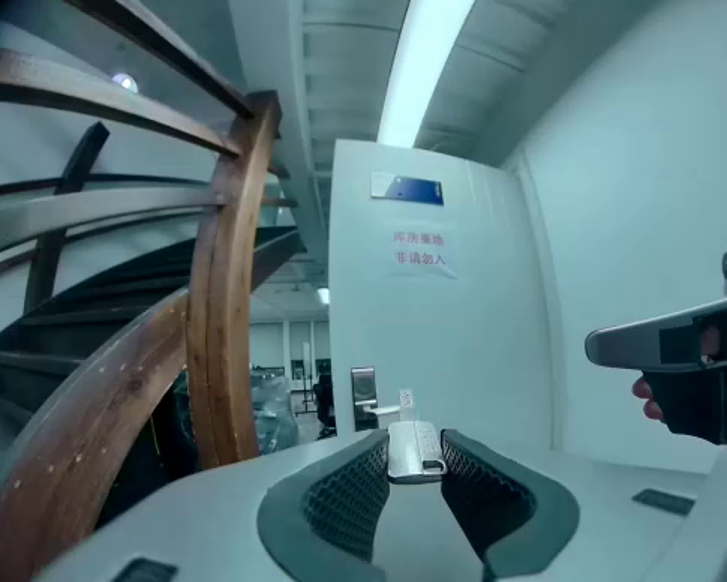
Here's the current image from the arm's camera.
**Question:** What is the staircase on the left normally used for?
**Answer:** Moving between floors

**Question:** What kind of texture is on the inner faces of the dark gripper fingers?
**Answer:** A mesh-like grid texture

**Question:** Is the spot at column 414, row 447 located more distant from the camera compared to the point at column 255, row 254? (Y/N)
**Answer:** N

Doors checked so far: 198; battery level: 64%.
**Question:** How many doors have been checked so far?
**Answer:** So far, 198 doors have been checked.

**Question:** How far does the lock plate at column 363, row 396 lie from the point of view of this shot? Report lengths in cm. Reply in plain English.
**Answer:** 61.9 centimetres or so.

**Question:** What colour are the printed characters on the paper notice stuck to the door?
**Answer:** The characters are red.

